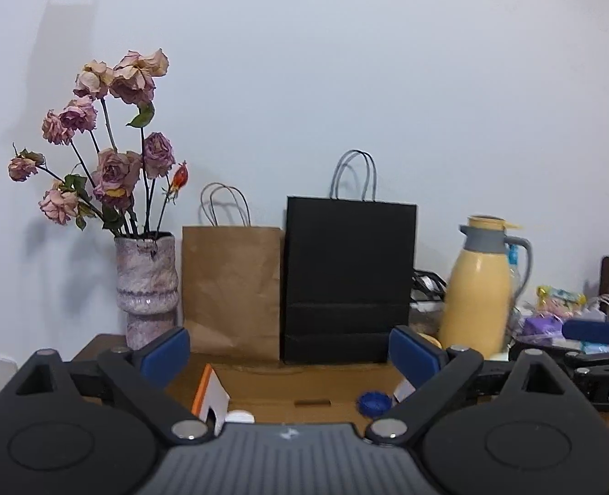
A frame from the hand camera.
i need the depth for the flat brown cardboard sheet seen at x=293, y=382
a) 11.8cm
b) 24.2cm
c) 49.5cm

c)

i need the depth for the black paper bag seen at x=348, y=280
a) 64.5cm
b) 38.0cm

a)

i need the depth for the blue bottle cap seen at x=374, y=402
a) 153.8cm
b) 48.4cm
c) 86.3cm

b)

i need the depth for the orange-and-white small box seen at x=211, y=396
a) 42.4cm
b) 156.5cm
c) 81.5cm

a)

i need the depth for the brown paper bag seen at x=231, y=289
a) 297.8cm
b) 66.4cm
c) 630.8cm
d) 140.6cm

b)

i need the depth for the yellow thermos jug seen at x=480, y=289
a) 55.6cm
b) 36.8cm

a)

